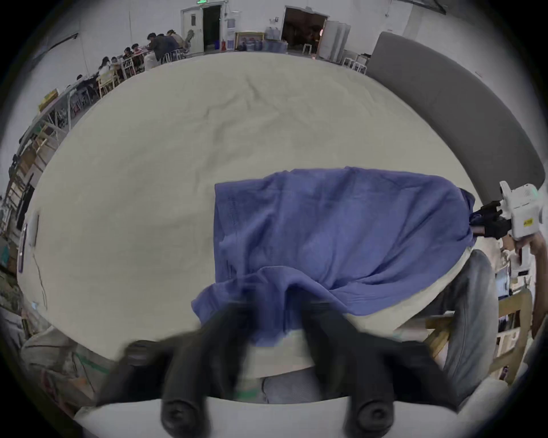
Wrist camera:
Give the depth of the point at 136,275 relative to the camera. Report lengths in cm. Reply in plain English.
The range from the camera to the point at 136,275 is 15.2 centimeters.
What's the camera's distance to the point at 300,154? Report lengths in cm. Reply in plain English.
The distance between the lens and the point at 300,154 is 21.8 centimeters.
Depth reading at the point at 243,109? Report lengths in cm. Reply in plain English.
Relative to the camera, the point at 243,109 sits at a depth of 26.2 centimeters.
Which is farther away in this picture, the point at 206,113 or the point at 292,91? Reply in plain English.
Comparing the point at 292,91 and the point at 206,113, the more distant object is the point at 292,91.
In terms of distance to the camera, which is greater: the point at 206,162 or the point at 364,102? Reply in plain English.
For the point at 206,162 versus the point at 364,102, the deeper object is the point at 364,102.
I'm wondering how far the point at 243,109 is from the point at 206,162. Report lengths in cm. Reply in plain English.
The segment joining the point at 206,162 and the point at 243,109 has a length of 15.6 centimeters.
